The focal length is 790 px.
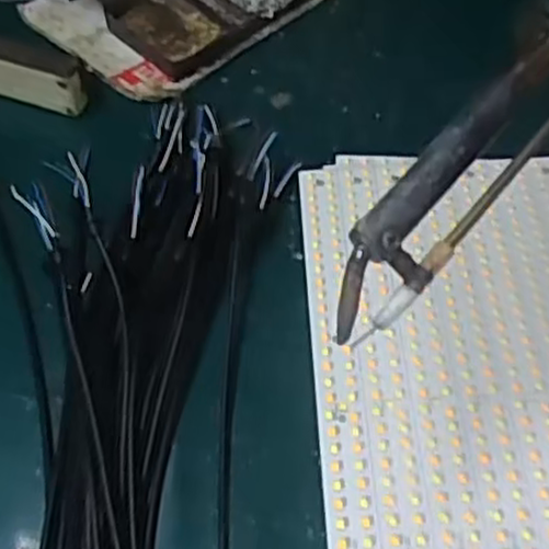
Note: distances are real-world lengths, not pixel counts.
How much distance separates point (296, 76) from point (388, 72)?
5.1 cm

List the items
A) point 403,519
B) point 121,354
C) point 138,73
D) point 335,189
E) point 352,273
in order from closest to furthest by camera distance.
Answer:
point 352,273, point 403,519, point 121,354, point 335,189, point 138,73

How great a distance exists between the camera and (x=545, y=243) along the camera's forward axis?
1.149ft

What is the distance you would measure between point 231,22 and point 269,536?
0.279m

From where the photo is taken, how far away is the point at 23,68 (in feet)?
1.294

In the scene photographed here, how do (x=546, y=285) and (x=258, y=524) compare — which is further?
(x=546, y=285)

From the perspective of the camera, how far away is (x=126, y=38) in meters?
0.441

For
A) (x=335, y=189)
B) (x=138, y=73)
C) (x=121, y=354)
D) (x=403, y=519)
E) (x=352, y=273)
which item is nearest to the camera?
(x=352, y=273)

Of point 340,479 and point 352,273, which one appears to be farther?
point 340,479

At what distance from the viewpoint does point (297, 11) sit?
452mm

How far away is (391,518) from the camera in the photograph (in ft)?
0.938

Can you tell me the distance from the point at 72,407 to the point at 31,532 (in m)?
0.046

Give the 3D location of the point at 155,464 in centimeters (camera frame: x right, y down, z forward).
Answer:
(-4.4, 7.0, 30.2)

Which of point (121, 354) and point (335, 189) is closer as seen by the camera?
point (121, 354)

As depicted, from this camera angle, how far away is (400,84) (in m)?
0.424

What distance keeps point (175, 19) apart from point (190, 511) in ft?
0.908

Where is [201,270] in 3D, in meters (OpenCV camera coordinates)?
(-0.032, -0.002, 0.342)

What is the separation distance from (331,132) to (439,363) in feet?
0.466

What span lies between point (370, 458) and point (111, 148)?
8.04 inches

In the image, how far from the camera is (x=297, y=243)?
363mm

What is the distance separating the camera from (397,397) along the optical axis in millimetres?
313

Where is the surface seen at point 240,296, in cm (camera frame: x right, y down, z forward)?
(-1.5, 0.9, 34.4)

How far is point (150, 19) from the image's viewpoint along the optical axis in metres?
0.442
